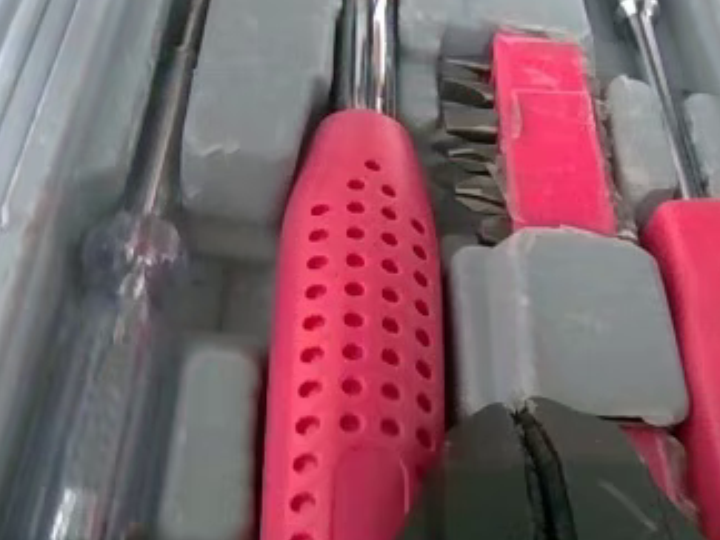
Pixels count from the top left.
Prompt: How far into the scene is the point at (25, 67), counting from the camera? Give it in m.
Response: Roughly 0.118 m.

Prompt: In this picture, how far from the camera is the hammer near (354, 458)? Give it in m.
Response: Roughly 0.091 m from the viewpoint.

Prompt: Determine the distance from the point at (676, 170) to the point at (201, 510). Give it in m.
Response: My estimate is 0.094 m.

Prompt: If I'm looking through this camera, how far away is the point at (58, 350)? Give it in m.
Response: 0.099 m or so.

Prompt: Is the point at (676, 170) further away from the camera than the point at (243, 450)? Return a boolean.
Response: true

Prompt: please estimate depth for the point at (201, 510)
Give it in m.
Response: I'd say 0.094 m.

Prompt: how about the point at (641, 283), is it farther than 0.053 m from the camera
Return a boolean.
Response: true

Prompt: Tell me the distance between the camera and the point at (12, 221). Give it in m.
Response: The camera is 0.104 m from the point at (12, 221).

